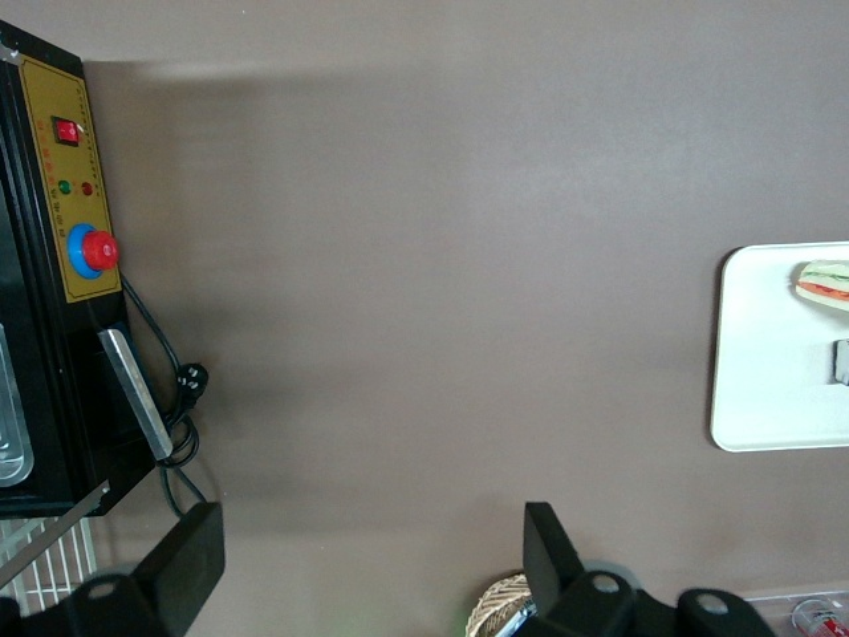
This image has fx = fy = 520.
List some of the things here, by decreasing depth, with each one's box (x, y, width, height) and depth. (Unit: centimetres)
1. wicker basket: [466, 573, 69, 64], 64.5 cm
2. white wire rack: [0, 518, 97, 98], 62.8 cm
3. white tray: [711, 242, 138, 209], 62.1 cm
4. black machine: [0, 23, 171, 495], 47.3 cm
5. black machine: [516, 503, 259, 134], 8.9 cm

